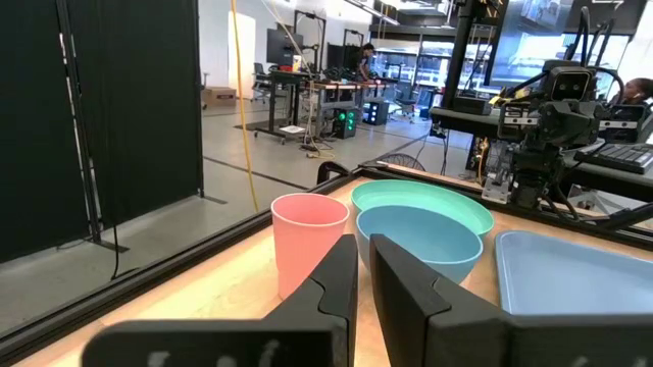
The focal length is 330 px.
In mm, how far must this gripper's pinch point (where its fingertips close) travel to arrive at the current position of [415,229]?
363

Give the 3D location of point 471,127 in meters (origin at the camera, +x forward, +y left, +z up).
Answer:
(1.157, -0.502, 0.208)

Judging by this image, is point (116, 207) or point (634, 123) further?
point (116, 207)

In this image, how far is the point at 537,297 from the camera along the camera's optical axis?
16.41 inches

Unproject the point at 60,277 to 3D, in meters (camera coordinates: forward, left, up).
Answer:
(1.544, 1.268, -0.429)

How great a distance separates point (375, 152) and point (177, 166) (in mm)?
2772

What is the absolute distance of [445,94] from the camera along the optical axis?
4.076 feet

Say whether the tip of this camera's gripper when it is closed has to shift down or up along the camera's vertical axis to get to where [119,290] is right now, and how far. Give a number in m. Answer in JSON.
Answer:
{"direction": "down", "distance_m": 0.084}

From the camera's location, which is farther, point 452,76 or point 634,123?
point 452,76

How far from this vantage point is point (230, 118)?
5.565 metres

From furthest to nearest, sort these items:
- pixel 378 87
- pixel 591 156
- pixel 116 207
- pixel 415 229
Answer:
pixel 378 87 → pixel 116 207 → pixel 591 156 → pixel 415 229

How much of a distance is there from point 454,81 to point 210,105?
522.2cm

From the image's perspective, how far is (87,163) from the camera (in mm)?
1835

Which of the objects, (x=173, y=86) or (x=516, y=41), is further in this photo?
(x=173, y=86)

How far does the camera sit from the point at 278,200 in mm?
354

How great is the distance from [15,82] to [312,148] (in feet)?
10.511

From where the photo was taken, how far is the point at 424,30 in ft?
16.355

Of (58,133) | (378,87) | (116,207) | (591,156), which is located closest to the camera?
(591,156)

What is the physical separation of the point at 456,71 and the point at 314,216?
105.5 cm

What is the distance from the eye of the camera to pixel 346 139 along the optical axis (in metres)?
5.218

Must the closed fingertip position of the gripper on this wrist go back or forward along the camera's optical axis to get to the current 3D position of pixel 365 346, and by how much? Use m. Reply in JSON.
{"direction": "forward", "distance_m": 0.208}

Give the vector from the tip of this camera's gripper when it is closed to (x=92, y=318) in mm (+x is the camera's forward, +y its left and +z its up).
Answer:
(194, 230, -103)

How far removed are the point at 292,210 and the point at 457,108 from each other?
3.382 feet

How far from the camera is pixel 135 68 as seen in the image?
2010 mm

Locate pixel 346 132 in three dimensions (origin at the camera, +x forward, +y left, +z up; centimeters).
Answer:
(515.4, -27.0, 85.9)

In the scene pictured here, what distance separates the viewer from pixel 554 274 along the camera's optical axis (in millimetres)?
471

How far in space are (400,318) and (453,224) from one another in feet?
1.247
